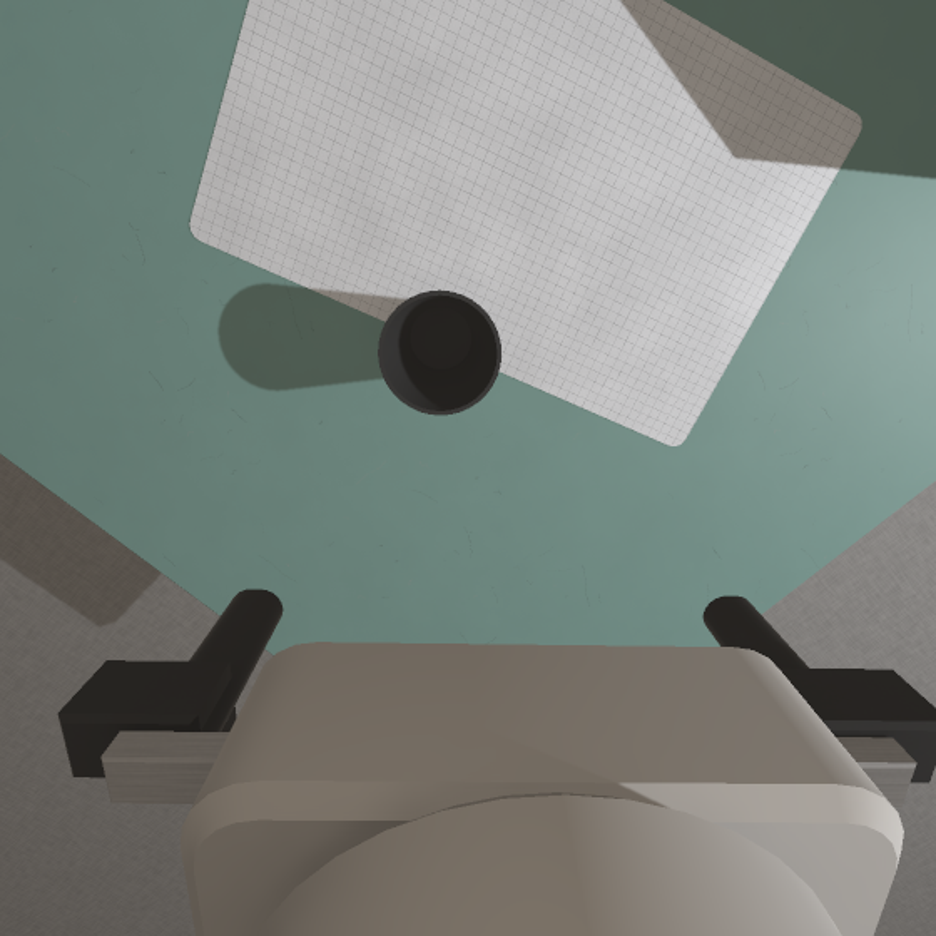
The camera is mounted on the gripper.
Question: need to line the fingers up with the cup, which way, left or right?
Answer: Left.

Question: What would it take, sideways and vertically, for the arm to point at the surface at <689, 208>? I need it in cm.
Answer: Right 17.3 centimetres, up 12.6 centimetres.

Question: Along the direction of approach, how far does the cup lie ahead of the tips? I need it in cm.
Answer: 36.3 centimetres.

Question: What's the remaining forward stroke to the surface at <300, 507>? I need it in cm.
Answer: 36.6 centimetres.

Question: Relative to the hand, does the surface at <300, 507> fall on the left or right?
Answer: Left.

Question: Along the approach direction, how far must the gripper still advance to reach the surface at <689, 208>? I need it in cm.
Answer: 37.0 centimetres.

Question: Give the distance from the end effector fingertips to the surface at <493, 253>. I need it in cm.
Answer: 37.9 centimetres.

